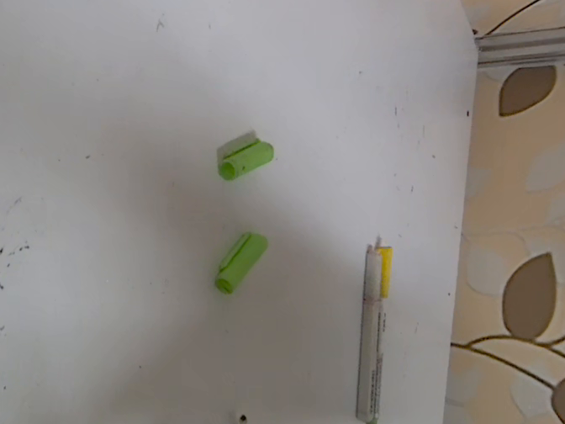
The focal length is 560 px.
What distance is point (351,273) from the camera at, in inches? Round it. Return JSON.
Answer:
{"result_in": 19}
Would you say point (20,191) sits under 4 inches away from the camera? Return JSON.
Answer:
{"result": false}
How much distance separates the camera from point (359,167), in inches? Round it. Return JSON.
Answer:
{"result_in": 19}
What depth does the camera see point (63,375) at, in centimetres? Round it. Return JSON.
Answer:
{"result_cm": 20}
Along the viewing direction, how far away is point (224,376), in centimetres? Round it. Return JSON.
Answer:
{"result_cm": 31}
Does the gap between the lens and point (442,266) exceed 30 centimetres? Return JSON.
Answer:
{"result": true}
